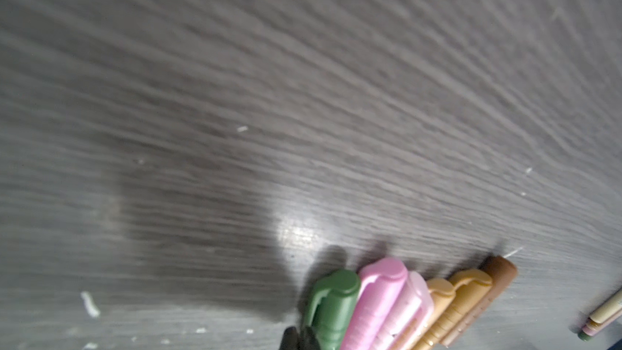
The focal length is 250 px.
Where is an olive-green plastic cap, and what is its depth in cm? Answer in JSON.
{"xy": [333, 309], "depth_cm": 9.2}
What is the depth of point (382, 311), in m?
0.097
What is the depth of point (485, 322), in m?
0.183
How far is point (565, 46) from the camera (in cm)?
7.5
